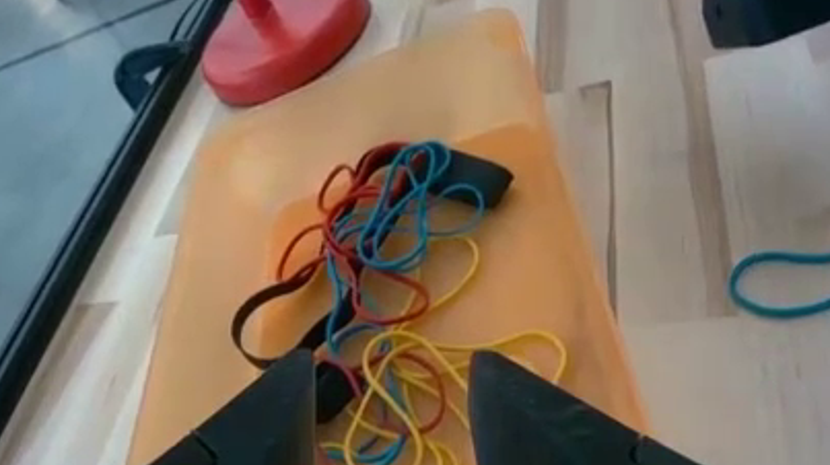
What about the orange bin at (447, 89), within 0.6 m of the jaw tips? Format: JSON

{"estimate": true}

